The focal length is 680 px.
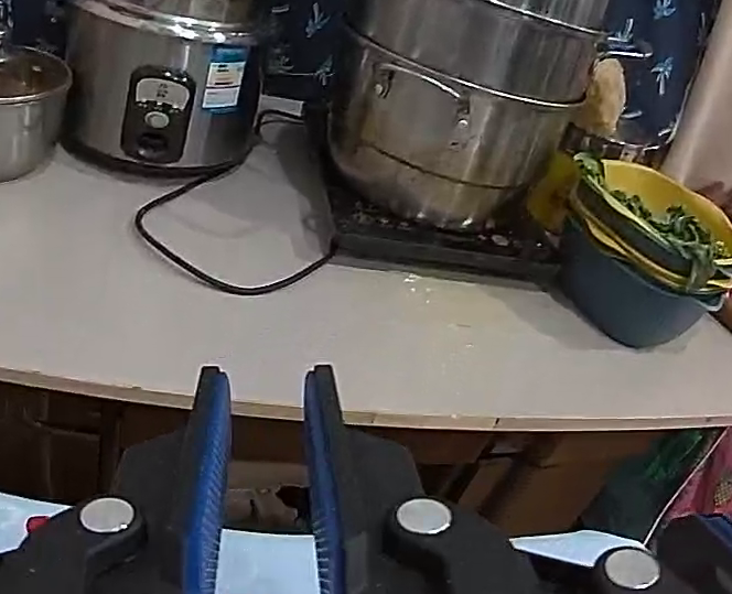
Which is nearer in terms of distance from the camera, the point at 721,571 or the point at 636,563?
the point at 636,563

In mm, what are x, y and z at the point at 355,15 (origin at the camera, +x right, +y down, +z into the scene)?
(-6, -295, 675)

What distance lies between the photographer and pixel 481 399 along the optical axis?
0.604m

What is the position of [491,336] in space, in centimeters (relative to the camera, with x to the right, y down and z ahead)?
(12.9, 4.2, 69.0)

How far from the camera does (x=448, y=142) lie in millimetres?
665

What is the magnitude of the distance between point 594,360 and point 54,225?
1.900ft

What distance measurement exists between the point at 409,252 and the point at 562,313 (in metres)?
0.202

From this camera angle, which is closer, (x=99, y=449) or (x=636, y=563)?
(x=636, y=563)

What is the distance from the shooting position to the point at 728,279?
68.9cm

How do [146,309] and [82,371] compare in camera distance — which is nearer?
[82,371]

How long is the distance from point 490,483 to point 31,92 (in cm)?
74.3

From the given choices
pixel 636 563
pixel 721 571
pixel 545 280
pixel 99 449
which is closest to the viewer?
pixel 636 563

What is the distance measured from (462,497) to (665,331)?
34.5 cm

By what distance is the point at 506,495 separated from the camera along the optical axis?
896mm

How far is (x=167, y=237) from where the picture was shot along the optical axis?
0.655 metres

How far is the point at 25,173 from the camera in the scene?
2.191 ft

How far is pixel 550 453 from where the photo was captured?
83.4 cm

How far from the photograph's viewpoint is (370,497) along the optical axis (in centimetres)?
9.4

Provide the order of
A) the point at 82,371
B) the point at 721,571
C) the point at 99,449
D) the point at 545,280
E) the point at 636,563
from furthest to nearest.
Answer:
the point at 545,280, the point at 99,449, the point at 82,371, the point at 721,571, the point at 636,563

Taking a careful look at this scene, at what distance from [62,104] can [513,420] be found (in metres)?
0.568

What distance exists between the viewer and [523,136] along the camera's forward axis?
68.1 cm

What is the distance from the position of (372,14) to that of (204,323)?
354 mm

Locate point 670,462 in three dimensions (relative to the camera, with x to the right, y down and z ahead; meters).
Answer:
(0.456, 0.253, 0.919)
